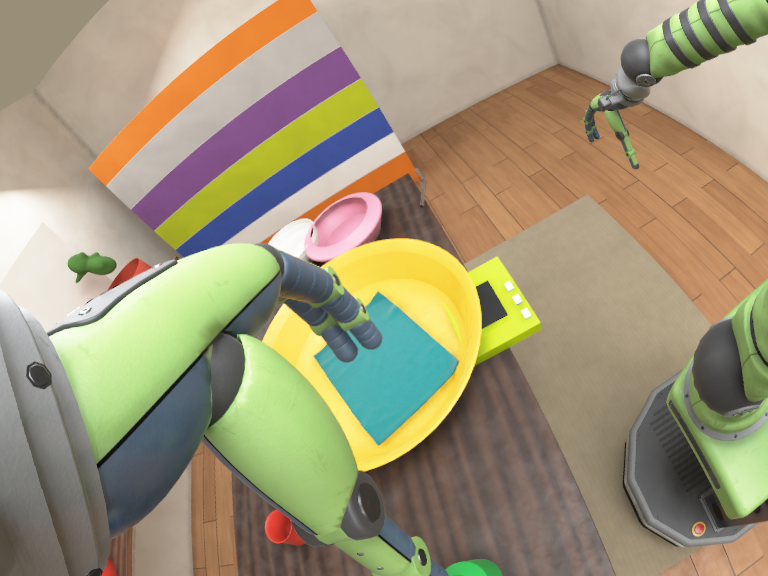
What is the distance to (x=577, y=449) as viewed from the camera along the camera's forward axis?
1.283 metres

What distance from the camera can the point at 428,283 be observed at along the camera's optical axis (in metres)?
1.096

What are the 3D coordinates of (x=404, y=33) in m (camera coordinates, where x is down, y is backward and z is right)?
(-2.055, -2.636, 0.166)

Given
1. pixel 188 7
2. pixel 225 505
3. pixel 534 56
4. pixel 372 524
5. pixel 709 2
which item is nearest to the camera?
pixel 372 524

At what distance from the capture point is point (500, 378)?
87.9 centimetres

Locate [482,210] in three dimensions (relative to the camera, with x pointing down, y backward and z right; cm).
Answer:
(-48.6, -232.9, 61.8)

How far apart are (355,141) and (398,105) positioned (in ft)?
2.797

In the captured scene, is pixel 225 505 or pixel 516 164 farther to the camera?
pixel 516 164

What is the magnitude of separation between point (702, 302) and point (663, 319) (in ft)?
0.734

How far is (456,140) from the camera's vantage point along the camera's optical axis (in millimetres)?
2950

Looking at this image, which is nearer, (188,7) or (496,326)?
(496,326)

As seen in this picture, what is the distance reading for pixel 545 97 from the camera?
275.1cm

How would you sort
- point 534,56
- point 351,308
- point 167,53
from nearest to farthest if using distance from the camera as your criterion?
1. point 351,308
2. point 167,53
3. point 534,56

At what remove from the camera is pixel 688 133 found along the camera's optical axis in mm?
1819

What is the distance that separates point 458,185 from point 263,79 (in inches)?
58.70

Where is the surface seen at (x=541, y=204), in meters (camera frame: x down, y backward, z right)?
(-0.496, -2.118, 0.935)

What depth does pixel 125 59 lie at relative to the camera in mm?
2188

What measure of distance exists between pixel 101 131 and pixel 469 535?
3.703m

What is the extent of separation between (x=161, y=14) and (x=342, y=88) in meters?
1.637

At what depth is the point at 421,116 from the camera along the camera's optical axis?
3185mm

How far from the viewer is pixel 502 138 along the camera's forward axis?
105.47 inches

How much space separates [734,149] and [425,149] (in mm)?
2372

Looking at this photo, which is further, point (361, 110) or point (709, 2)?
point (361, 110)
